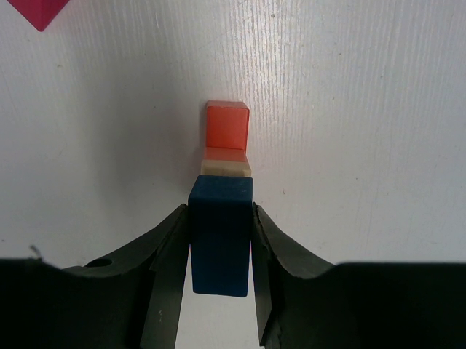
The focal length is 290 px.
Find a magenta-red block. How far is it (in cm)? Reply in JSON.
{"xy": [39, 12], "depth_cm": 18.8}
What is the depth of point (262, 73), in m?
0.218
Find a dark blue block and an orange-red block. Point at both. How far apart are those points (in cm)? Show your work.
Dark blue block: pixel (220, 200), depth ≈ 13.4 cm
Orange-red block: pixel (227, 116), depth ≈ 20.0 cm
Offset across the image ≈ 5.4 cm
Depth offset = 20.0 - 13.4 = 6.6 cm
Straight-line distance = sqrt(offset across the image^2 + depth offset^2) = sqrt(5.4^2 + 6.6^2) = 8.5 cm
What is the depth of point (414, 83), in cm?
23.0
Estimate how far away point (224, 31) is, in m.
0.204
